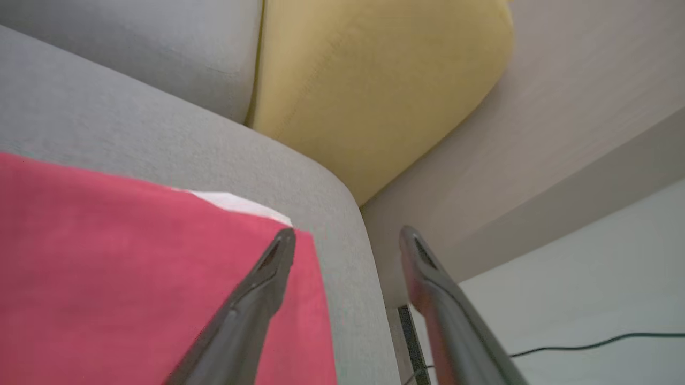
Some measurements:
Relative to the camera, the spot at (217, 230) sits at a depth of 0.153 metres.
Seen from the camera, the spot at (460, 131) lies further off than the spot at (115, 83) by about 0.239 metres.
The spot at (342, 261) has a depth from the camera of 0.322 metres.
The photo places the spot at (524, 186) at a depth of 0.399 metres.
Between the spot at (361, 78) and the spot at (452, 170), the nearer to the camera turns out to be the spot at (361, 78).
The estimated distance from the spot at (452, 170) to the spot at (361, 78) is 0.238 metres.
Measured point to point, the spot at (342, 261) and the spot at (115, 83) are 0.303 metres apart.
